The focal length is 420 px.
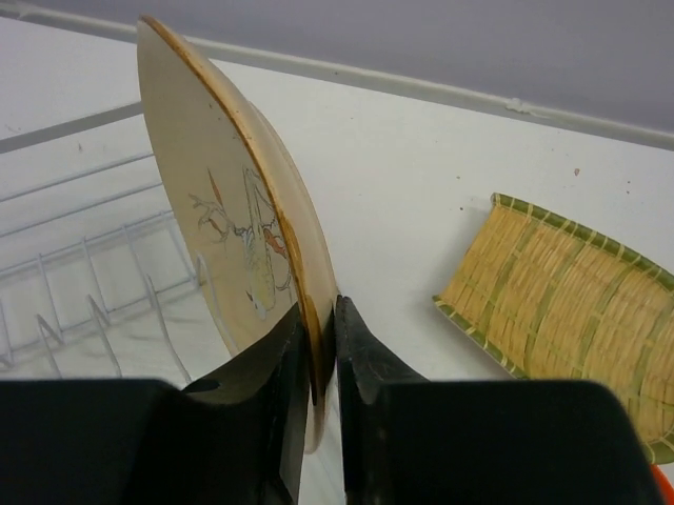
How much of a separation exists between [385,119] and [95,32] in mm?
310

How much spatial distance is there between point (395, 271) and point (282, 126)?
17.9 centimetres

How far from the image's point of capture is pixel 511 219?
1.180 feet

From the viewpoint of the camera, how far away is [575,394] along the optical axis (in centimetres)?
3.4

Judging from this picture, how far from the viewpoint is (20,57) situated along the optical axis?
15.31 inches

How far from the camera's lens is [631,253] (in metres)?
0.354

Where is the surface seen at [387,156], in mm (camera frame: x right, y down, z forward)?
(47, -97, 405)

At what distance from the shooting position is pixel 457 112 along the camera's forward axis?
44.4 cm

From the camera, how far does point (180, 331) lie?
305mm

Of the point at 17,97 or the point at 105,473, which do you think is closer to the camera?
the point at 105,473

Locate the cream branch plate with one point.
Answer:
(226,210)

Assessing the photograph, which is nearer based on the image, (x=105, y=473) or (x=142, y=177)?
(x=105, y=473)

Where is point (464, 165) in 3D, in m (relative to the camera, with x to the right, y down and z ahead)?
(0.125, -0.090, 0.413)

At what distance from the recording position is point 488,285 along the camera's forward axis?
33.6cm

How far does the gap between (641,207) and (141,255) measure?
480 millimetres

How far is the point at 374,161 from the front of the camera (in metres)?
0.399

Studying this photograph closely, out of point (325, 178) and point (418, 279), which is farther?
point (325, 178)

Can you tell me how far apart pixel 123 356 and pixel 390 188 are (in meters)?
0.259
